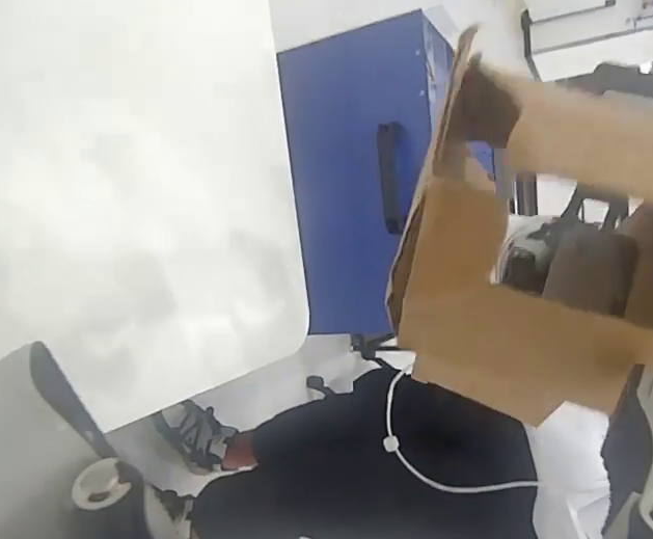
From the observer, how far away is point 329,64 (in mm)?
709

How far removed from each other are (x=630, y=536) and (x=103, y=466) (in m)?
0.089

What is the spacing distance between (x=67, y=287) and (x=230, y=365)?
0.179 meters

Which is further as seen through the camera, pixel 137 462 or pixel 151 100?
pixel 137 462

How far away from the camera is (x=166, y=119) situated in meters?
0.477

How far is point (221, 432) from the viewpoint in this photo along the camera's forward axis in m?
1.352

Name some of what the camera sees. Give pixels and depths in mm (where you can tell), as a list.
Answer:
- carton [494,329]
- blue cabinet [349,143]: 692 mm

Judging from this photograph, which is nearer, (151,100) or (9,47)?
(9,47)

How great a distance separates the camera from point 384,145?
0.650 m

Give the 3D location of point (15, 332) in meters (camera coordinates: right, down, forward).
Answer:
(-0.203, 0.042, 0.341)

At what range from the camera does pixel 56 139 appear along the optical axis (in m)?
0.386

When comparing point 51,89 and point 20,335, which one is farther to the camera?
point 51,89

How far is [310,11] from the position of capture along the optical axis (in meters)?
2.117

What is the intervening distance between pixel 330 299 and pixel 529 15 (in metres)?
6.133

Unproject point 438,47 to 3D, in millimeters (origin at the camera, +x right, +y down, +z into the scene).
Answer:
(151, -296, 695)

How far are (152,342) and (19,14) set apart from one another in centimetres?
24.6

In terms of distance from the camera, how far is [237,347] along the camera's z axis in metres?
0.521

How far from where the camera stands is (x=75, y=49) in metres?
0.409
